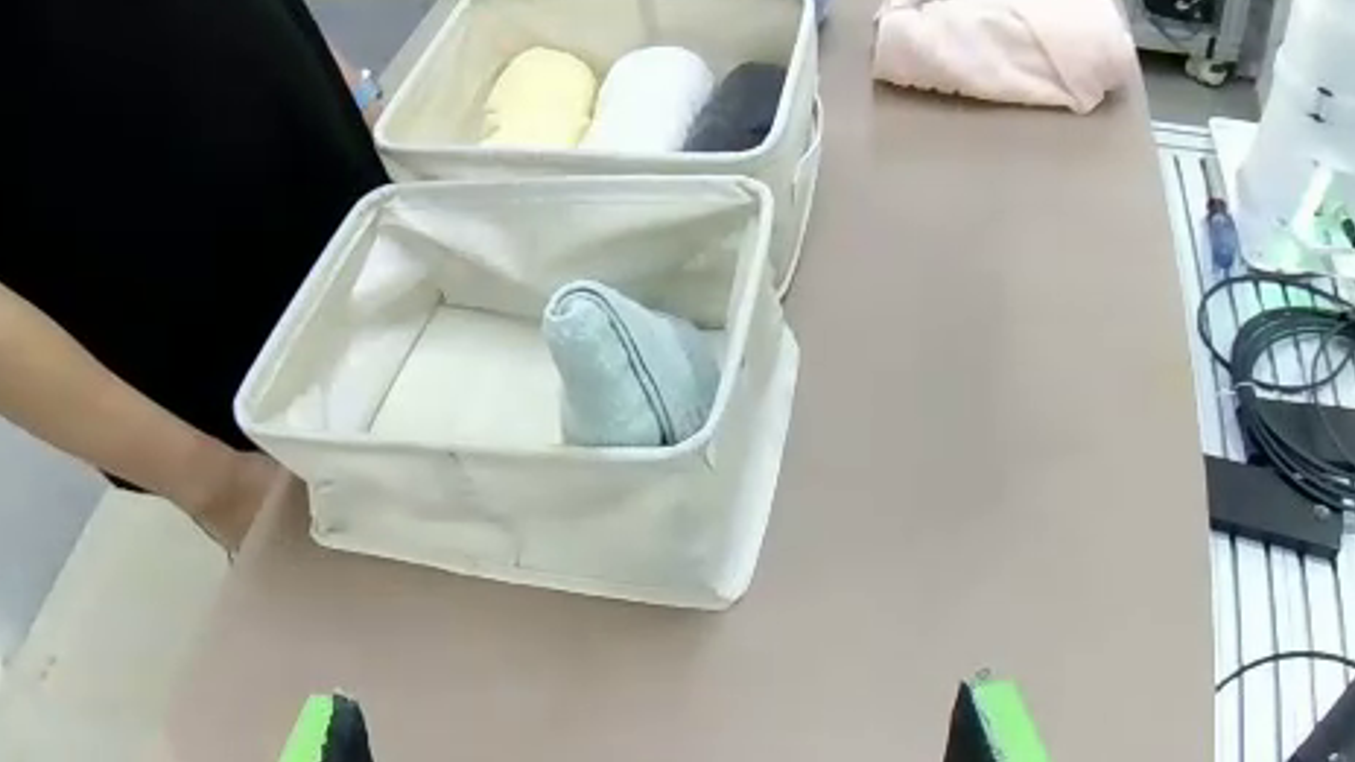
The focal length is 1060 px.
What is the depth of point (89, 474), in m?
1.986
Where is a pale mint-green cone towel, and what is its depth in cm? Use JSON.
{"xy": [629, 360], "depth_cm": 50.4}
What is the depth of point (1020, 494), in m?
0.602
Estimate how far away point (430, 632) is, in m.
0.600
